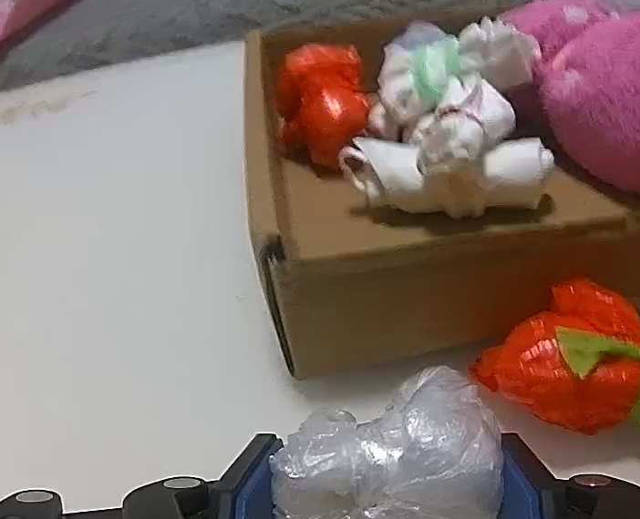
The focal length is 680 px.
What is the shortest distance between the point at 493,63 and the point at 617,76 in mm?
52

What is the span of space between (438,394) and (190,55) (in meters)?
0.424

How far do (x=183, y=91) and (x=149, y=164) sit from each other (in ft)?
0.340

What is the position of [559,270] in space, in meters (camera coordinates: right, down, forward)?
(0.065, 0.003, 0.179)

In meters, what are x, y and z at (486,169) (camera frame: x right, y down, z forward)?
(0.061, -0.033, 0.244)

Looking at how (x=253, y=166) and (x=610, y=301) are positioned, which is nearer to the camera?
(x=610, y=301)

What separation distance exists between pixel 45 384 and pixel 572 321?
0.173 m

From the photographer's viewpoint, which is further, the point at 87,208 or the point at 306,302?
the point at 87,208

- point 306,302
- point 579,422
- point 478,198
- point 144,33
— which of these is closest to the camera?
point 579,422

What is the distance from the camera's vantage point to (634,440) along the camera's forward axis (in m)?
0.170

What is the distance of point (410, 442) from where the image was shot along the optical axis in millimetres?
129

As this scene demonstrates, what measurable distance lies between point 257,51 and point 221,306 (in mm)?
138

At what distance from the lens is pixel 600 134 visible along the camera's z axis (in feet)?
0.814

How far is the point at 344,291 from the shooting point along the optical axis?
0.182 m

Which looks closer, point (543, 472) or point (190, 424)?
point (543, 472)

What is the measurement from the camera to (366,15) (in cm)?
107.7

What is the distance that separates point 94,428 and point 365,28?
0.254 m

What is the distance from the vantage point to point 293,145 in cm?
31.6

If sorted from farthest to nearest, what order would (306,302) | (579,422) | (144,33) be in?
1. (144,33)
2. (306,302)
3. (579,422)

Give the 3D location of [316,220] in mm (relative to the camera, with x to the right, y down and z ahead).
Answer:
(-1, -16, 274)

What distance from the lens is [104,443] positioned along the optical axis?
0.198m

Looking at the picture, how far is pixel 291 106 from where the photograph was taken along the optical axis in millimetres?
304

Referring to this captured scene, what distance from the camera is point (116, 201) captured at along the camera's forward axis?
0.325m
